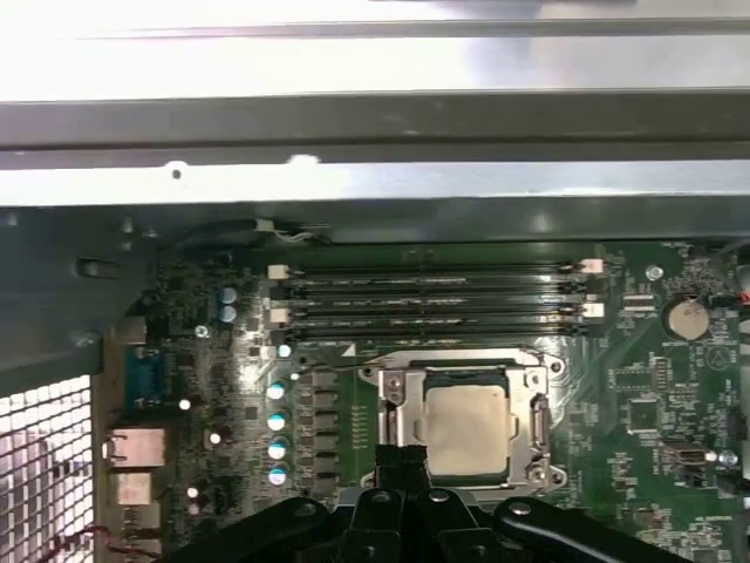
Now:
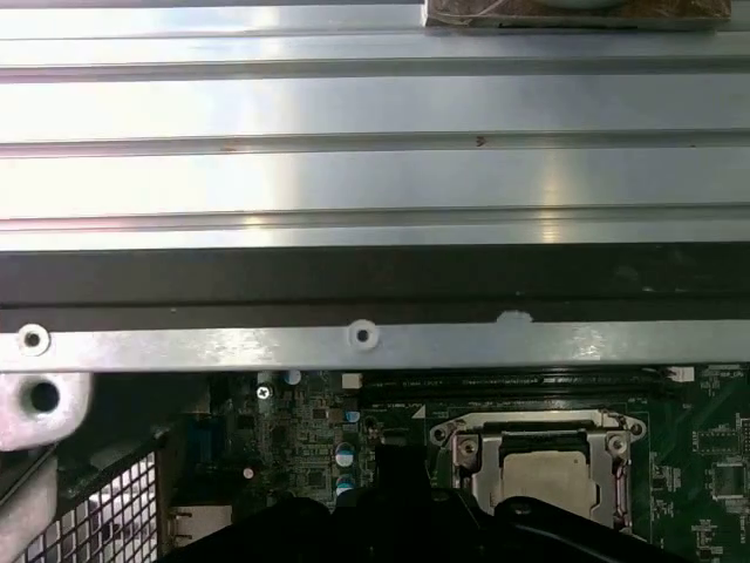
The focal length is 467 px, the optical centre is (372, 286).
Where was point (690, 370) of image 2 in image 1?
[600, 306]
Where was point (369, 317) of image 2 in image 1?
[181, 158]
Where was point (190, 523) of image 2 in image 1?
[125, 445]
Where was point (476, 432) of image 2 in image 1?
[402, 368]
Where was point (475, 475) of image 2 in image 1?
[399, 408]
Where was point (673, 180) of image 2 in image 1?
hidden
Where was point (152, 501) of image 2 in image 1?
[86, 420]
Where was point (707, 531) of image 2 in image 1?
[622, 464]
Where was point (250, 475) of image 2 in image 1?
[186, 407]
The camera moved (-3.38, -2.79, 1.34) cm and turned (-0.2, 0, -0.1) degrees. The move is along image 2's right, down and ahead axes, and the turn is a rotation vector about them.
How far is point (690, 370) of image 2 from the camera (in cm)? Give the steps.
Same point in image 1: (600, 306)
Lens distortion: small
Corrected for the turn = (600, 306) rotated by (0.2, 0, 0.1) degrees = (600, 305)
Disparity in x = 600 - 690 = -90 px
Pixels from centre = 600 - 372 = 228 px
Depth = (focal length * move right - pixels from centre * move ahead) / disparity = (467 * (-3.38) - 228 * 1.34) / (-90) = (-1578.46 - 305.52) / (-90) = -1883.98 / (-90) = 20.9 cm
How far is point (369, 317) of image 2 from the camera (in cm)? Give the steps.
Same point in image 1: (181, 158)
Lens distortion: small
Corrected for the turn = (181, 158) rotated by (0.2, 0, 0.1) degrees = (181, 156)
Disparity in x = 181 - 369 = -188 px
Pixels from centre = 181 - 372 = -191 px
Depth = (focal length * move right - pixels from centre * move ahead) / disparity = (467 * (-3.38) - (-191) * 1.34) / (-188) = (-1578.46 - (-255.94)) / (-188) = -1322.52 / (-188) = 7.0 cm
